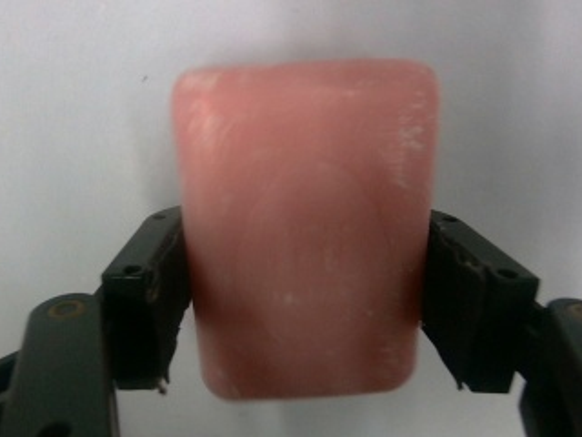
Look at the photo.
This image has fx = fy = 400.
Question: How far is the pink soap at [302, 226] to the spot at pixel [26, 377]?
Answer: 4.9 cm

Question: What's the depth to the pink soap at [302, 226]?
Answer: 7.5 cm

Question: The spot at pixel [577, 88] is how far from the camera?
Answer: 11.3 cm

Question: How far apart, point to point, are the spot at pixel [66, 288] and the spot at pixel [219, 279]?
Answer: 6.5 cm

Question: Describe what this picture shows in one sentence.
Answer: A pink, rounded rectangular block that looks like a bar of soap is between two black gripper jaws, against a plain pale grey background.

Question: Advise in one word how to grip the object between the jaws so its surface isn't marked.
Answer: Gently

